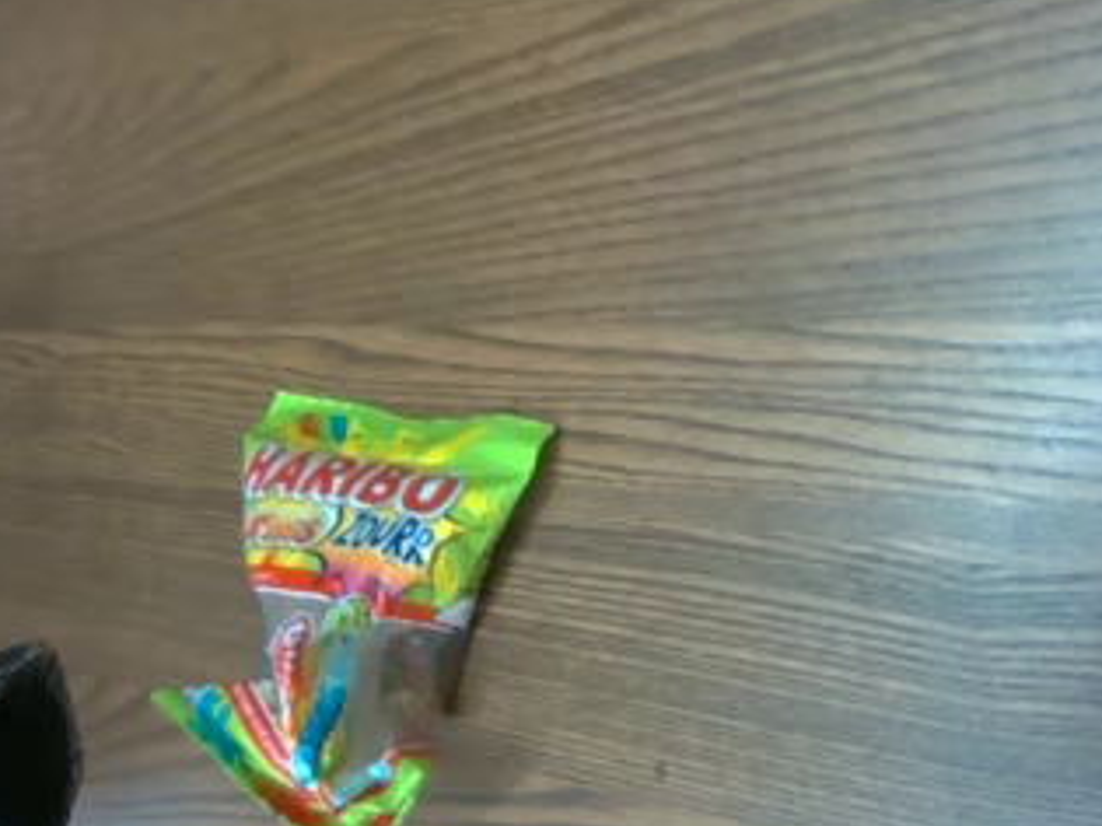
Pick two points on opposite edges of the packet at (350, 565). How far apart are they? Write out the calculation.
Real size ≈ 14.5 cm
Edge pixels: (266, 801), (405, 416)
Apparent size = √((405 - 266)² + (801 - 416)²) = 409 px
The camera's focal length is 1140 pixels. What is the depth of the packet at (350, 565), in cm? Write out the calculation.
Depth = focal length × real size / apparent size = 1140 × 14.5 / 409 = 40.4 cm
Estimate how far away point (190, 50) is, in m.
0.54
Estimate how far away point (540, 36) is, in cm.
44.2
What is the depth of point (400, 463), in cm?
42.9
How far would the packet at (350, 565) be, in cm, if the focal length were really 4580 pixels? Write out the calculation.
Depth = focal length × real size / apparent size = 4580 × 14.5 / 409 = 162.4 cm
